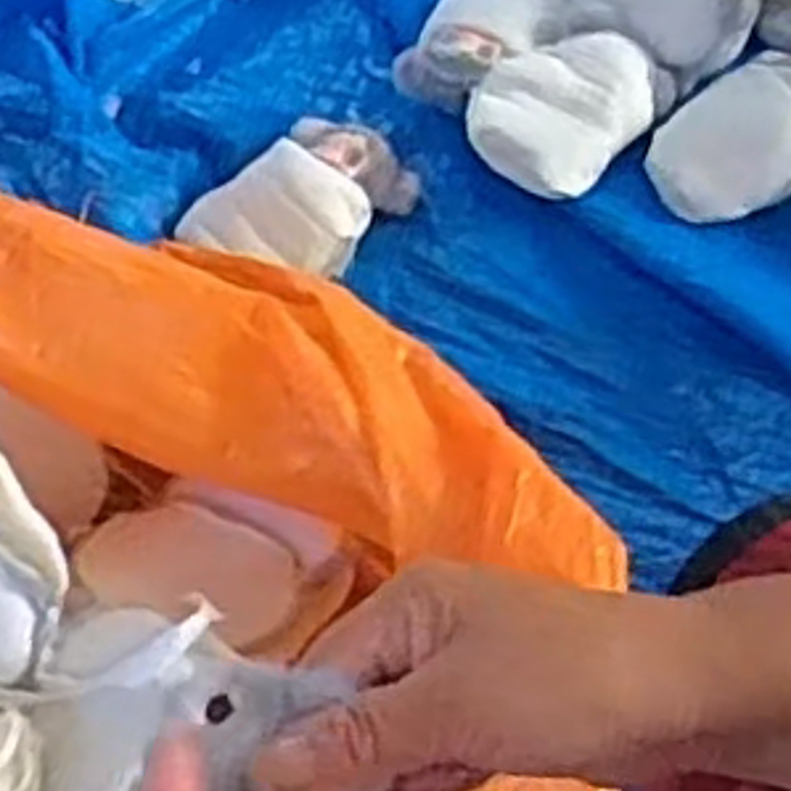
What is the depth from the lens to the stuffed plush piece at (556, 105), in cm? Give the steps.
Opposite edges: (633, 40), (501, 178)
True size across the line of sight ≈ 15.3 cm
Size in the image = √((633 - 501)² + (178 - 40)²) = 191 px
Focal length ≈ 1490 px
Distance = focal length × true size / size in the image = 1490 × 15.3 / 191 = 119.4 cm
